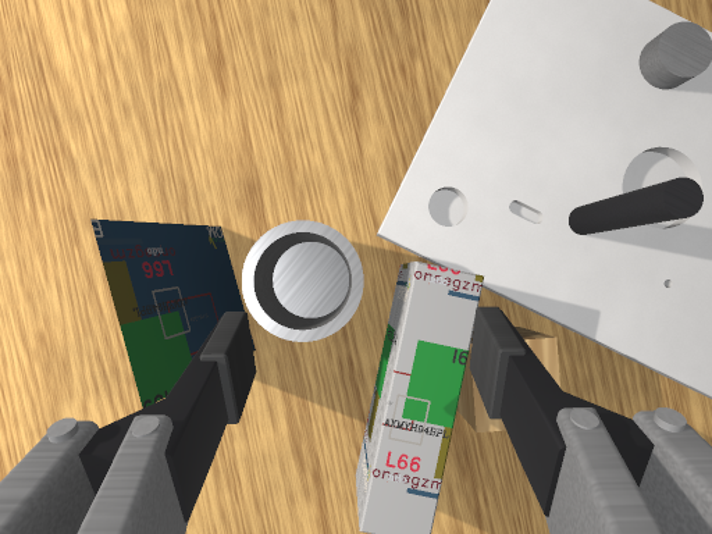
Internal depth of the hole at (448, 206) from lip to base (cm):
0.7
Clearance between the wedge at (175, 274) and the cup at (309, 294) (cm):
1.3
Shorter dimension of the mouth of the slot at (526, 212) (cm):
0.7
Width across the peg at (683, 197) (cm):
1.4
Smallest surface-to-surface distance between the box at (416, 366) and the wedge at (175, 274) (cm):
6.2
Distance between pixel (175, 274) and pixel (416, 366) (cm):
10.3
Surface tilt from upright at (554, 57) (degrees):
90
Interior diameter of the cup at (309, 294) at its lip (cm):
3.8
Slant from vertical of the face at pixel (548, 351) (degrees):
90
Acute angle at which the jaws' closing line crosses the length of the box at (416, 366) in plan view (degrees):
77
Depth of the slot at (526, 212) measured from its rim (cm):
0.4
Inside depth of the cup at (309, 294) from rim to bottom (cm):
4.3
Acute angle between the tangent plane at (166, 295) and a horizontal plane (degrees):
72
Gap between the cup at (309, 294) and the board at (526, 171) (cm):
1.6
